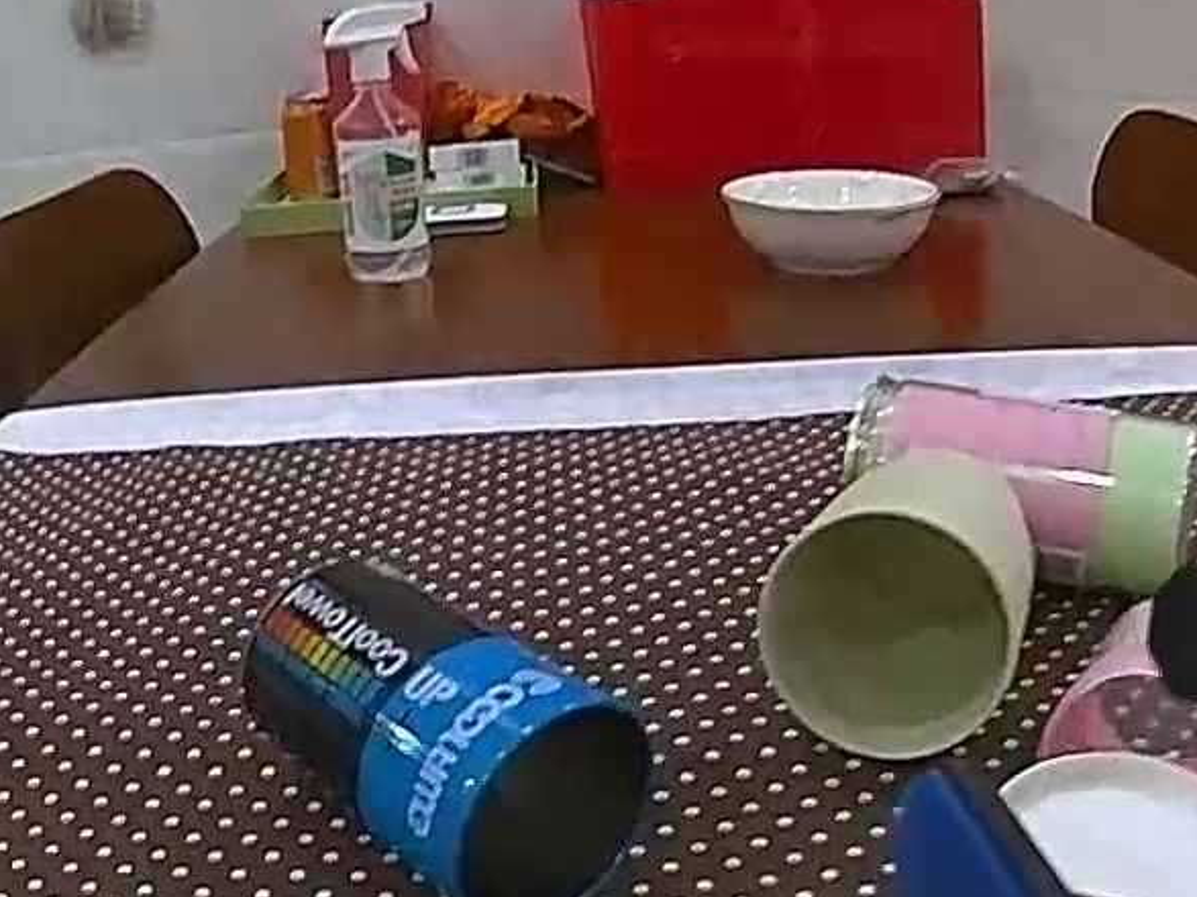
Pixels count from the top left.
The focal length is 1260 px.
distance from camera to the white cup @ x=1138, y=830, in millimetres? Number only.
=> 191
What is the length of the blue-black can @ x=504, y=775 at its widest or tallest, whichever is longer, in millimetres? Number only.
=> 121
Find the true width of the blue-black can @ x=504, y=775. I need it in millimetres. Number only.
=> 62
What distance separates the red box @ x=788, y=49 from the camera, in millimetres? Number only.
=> 1178
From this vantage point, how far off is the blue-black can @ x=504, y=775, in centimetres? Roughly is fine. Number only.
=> 31
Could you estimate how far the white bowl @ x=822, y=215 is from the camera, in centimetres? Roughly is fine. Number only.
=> 85
